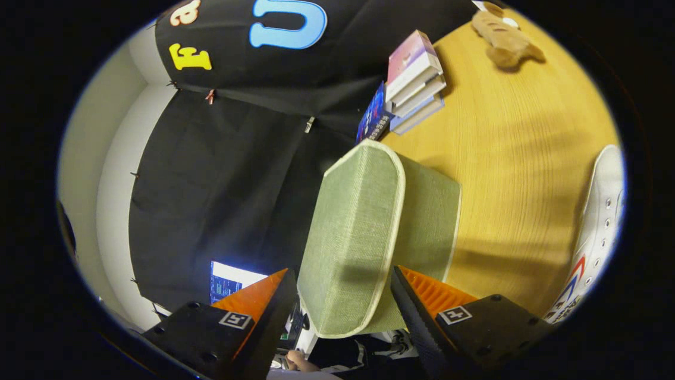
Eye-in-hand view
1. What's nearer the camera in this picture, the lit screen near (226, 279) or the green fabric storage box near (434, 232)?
green fabric storage box
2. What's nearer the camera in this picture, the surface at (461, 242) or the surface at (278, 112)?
surface at (461, 242)
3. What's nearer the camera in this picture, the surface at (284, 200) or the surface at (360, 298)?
surface at (360, 298)
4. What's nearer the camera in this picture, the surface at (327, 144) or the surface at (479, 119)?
surface at (479, 119)
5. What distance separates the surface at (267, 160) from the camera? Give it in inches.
41.8
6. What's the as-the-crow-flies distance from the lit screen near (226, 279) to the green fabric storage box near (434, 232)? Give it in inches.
41.1
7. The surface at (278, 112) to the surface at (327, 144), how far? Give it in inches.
16.4
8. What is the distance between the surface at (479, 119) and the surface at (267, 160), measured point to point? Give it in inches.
40.8
